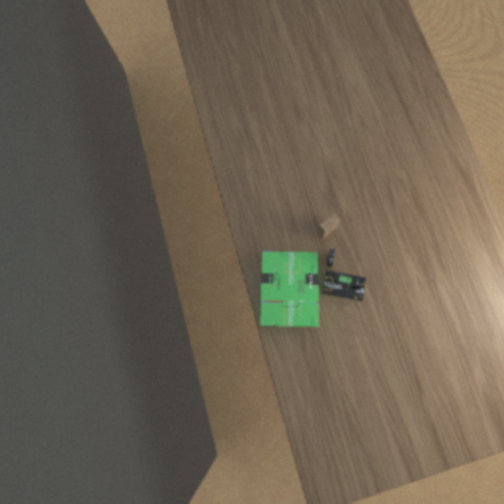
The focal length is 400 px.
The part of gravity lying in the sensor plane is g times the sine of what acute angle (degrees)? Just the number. 14
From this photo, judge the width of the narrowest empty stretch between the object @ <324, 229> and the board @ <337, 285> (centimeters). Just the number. 6.9
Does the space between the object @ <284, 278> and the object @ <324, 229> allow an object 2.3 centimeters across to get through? yep
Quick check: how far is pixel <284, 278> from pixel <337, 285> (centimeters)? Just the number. 11.2
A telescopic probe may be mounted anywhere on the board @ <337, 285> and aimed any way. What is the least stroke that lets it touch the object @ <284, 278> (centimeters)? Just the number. 1.1
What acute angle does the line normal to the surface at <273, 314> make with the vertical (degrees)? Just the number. 0
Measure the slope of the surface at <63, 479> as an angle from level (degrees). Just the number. 90
